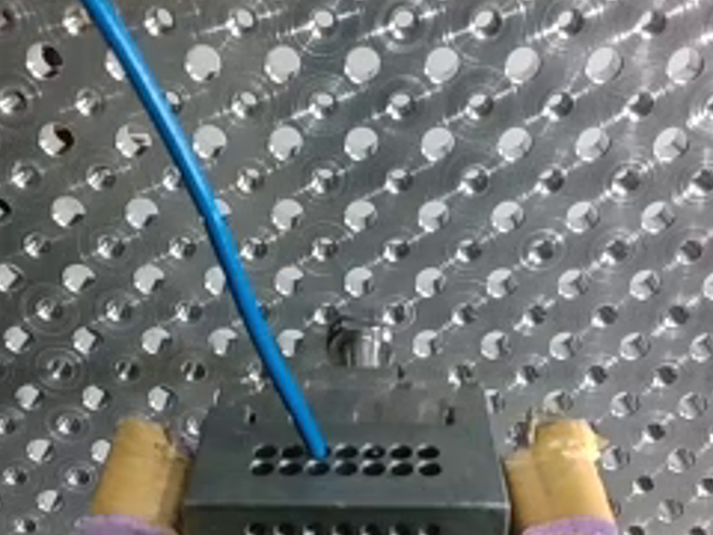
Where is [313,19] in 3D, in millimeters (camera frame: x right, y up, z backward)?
(-11, 61, -224)

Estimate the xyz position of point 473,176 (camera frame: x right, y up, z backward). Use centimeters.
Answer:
(3.1, 2.4, -24.1)

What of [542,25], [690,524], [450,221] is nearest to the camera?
[542,25]

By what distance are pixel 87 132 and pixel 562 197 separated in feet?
0.42

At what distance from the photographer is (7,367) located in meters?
0.27

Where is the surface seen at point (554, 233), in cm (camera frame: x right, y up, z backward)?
(5.4, 0.9, -24.7)

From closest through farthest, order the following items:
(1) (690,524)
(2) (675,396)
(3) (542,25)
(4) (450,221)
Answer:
(3) (542,25)
(4) (450,221)
(2) (675,396)
(1) (690,524)

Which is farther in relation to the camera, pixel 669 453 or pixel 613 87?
pixel 669 453

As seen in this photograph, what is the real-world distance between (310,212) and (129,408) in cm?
8.6

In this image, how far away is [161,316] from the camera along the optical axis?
25.8 cm

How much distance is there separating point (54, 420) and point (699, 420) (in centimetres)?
19.8

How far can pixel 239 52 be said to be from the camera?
22.7 cm

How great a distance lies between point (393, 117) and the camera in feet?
0.77

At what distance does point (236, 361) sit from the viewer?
0.867 feet

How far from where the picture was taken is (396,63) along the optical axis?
22.9 centimetres

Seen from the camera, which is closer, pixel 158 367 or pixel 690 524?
pixel 158 367

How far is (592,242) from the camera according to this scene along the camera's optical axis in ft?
0.81

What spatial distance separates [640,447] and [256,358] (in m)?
0.12

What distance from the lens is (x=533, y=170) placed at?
0.787 feet

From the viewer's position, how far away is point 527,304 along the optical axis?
10.10 inches

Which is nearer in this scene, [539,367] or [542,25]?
[542,25]

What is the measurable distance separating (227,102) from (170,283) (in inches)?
2.17

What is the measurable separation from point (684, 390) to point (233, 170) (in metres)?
0.15
